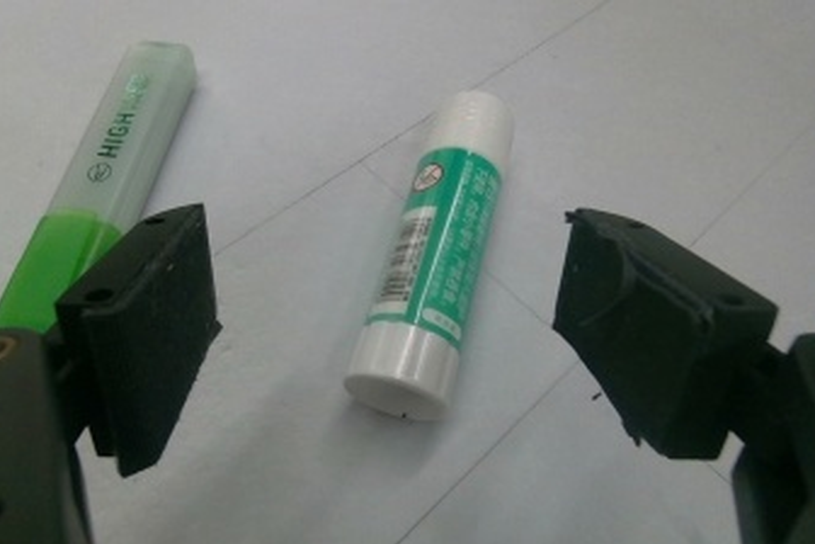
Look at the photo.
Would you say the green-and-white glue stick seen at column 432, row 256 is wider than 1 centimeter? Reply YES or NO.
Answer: YES
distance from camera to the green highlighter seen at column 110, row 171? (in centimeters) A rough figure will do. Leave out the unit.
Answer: 15
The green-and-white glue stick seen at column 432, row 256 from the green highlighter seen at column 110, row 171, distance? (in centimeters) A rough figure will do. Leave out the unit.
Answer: 10
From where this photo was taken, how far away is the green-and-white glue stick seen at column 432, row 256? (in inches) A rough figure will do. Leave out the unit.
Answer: 5
